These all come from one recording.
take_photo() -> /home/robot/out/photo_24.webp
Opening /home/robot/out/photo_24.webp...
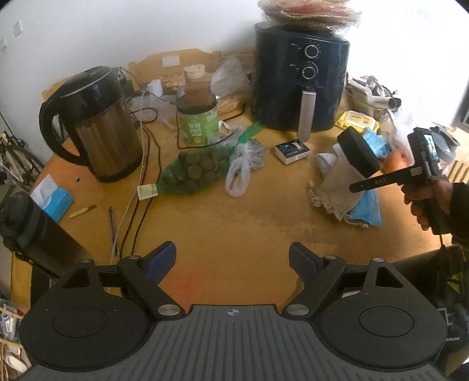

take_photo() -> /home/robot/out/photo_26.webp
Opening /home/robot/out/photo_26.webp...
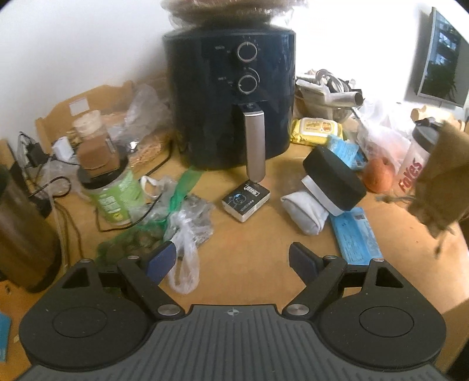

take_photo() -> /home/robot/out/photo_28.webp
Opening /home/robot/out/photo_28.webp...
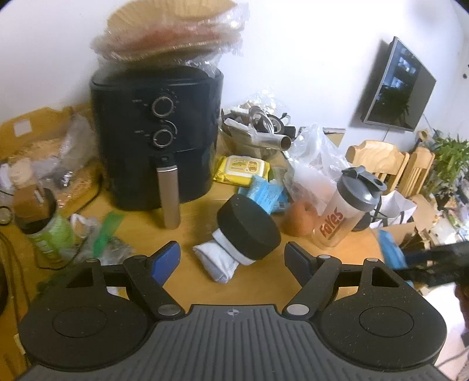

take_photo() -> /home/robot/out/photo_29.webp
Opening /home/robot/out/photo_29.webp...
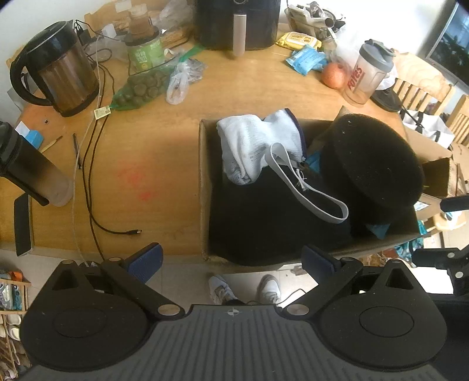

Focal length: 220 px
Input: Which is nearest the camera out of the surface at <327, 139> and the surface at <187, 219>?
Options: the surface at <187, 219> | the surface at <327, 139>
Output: the surface at <327, 139>
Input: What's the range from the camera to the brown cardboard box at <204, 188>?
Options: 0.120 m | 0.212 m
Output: 0.212 m
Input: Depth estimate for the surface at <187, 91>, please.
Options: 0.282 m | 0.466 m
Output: 0.466 m
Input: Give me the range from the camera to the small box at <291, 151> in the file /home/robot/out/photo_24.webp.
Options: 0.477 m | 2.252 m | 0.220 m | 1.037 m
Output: 0.477 m
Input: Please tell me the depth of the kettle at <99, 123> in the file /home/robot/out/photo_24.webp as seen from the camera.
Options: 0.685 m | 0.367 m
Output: 0.367 m
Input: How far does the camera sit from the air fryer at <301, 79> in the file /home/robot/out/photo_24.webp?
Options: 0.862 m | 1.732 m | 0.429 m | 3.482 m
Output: 0.429 m
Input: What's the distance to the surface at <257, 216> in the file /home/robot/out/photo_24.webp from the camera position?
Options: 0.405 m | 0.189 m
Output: 0.405 m
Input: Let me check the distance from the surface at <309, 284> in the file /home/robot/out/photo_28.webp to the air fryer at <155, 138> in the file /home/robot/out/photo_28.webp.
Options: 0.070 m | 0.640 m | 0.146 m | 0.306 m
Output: 0.306 m
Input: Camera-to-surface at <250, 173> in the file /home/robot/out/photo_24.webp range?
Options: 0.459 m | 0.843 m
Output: 0.459 m
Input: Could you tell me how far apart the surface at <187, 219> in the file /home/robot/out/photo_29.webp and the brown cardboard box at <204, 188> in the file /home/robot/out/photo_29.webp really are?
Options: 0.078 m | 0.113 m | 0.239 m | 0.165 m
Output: 0.165 m
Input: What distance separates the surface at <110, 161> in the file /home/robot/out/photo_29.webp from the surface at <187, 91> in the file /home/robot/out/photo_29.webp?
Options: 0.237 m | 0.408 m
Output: 0.237 m
